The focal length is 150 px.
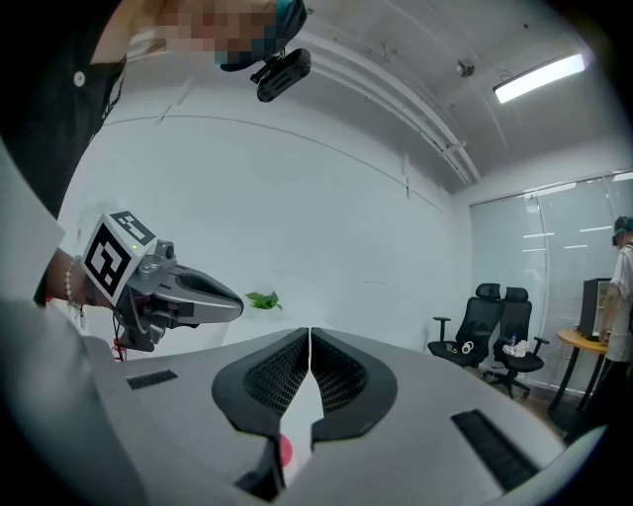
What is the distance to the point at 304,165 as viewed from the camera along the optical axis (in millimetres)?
1012

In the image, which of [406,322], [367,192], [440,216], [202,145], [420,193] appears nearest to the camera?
[202,145]

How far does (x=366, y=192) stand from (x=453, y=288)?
200.5cm

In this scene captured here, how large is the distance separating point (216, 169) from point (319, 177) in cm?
73.0

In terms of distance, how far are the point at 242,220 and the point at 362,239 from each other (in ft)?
2.892

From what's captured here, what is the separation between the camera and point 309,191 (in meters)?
1.017

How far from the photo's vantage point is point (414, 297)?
54.77 inches

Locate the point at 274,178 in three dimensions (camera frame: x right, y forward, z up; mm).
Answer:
(-281, 935, 511)

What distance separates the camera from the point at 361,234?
3.803ft

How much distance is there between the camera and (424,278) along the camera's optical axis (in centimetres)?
146.0

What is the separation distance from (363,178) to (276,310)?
4.122 ft

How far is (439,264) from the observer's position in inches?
62.67

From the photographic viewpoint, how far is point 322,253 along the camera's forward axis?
1.037 m

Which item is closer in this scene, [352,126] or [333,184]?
[333,184]

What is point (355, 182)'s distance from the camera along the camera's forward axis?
1167 mm

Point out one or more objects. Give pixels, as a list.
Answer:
- apple (285, 452)

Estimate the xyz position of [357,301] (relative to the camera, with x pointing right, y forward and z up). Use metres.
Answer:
(0.328, 1.125, -0.383)

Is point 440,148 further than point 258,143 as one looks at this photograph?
Yes
